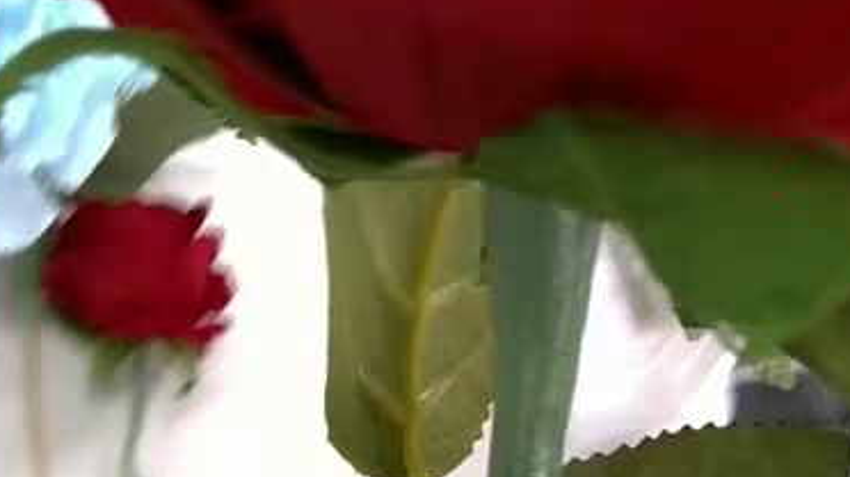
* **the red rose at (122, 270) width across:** 0.079 m
